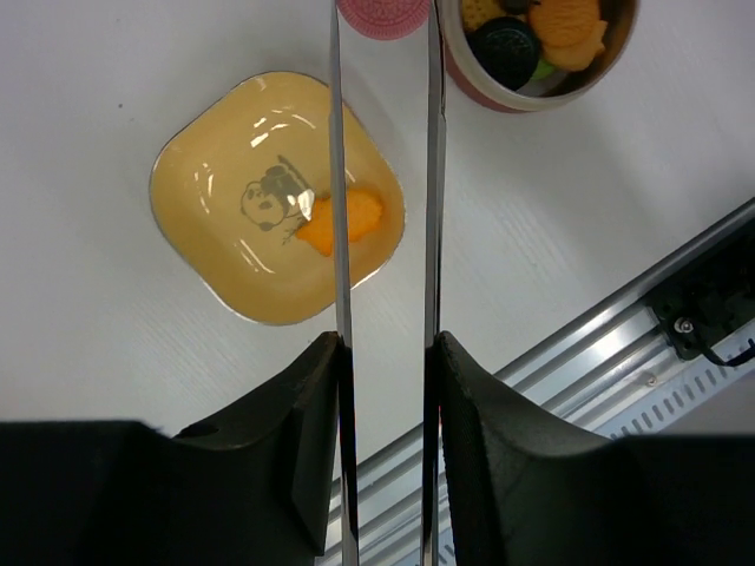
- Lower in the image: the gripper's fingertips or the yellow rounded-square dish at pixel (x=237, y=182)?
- The gripper's fingertips are lower in the image.
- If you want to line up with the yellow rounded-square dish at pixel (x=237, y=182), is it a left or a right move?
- Hmm, left.
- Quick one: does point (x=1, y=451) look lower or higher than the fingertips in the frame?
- In the frame, point (x=1, y=451) appears lower than the fingertips.
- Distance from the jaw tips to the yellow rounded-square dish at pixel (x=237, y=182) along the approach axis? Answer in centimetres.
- Something like 17.6 cm.
